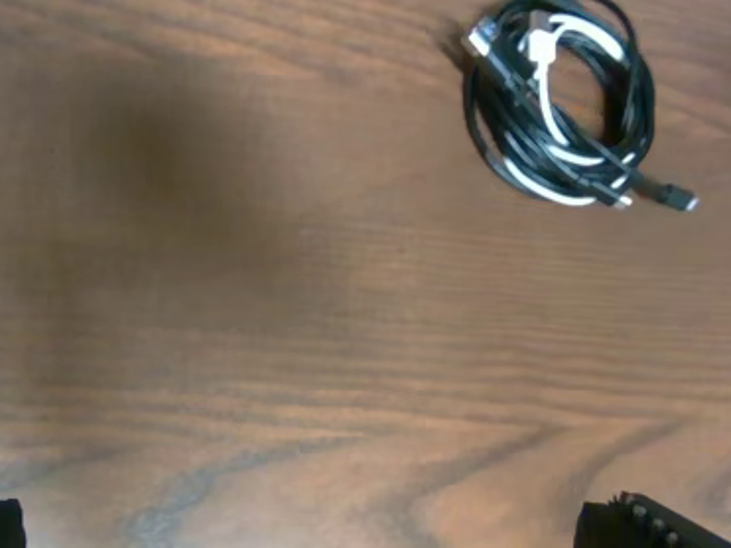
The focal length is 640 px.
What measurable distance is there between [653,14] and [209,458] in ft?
1.308

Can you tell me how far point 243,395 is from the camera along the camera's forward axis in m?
0.281

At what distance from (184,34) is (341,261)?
0.447 feet

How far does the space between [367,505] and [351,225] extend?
0.134 meters

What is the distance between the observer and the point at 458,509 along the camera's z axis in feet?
1.008

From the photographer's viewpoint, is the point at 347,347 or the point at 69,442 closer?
the point at 69,442

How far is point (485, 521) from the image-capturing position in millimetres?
311

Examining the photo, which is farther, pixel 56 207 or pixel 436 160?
pixel 436 160

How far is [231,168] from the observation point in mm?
306

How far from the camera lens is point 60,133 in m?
0.278

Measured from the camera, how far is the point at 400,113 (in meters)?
0.351

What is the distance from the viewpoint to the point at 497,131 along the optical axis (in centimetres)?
35.9

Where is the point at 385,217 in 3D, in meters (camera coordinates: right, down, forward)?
(0.009, -0.028, 0.331)

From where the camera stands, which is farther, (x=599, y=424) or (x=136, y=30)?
(x=599, y=424)

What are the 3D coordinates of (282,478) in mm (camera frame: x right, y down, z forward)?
(-37, 91, 279)

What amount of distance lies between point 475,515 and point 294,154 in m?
0.197

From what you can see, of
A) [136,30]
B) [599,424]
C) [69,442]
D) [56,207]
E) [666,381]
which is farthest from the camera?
[666,381]

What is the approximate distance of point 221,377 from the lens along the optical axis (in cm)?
27.9

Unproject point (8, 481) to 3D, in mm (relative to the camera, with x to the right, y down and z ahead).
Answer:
(-141, 82, 237)

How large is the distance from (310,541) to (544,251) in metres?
0.199

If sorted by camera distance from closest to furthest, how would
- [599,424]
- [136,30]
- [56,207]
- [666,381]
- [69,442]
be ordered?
[69,442] → [56,207] → [136,30] → [599,424] → [666,381]

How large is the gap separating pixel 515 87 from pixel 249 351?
19.1 centimetres

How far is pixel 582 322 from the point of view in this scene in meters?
0.362
